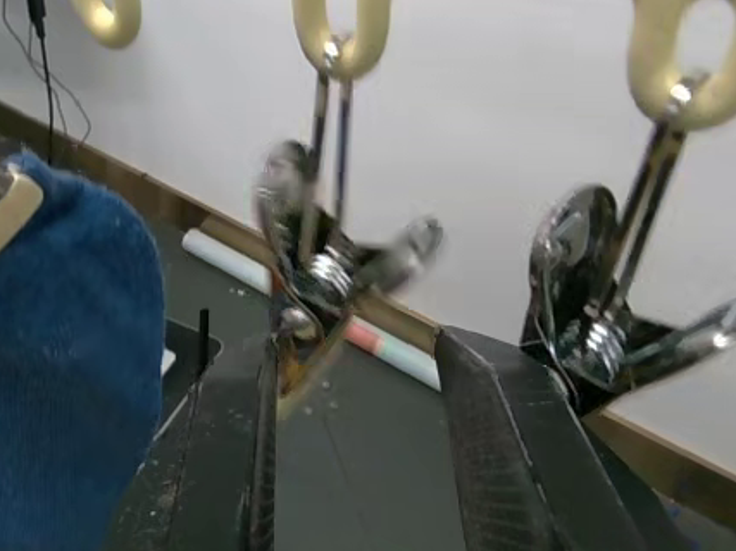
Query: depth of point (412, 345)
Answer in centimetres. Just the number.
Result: 123.4
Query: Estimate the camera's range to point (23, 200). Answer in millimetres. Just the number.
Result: 151
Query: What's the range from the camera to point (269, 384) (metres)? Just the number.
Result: 0.081
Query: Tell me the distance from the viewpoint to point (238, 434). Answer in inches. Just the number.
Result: 2.8
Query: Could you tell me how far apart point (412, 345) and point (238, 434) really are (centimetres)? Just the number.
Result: 117.2
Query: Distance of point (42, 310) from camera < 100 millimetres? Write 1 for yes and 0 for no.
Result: 0
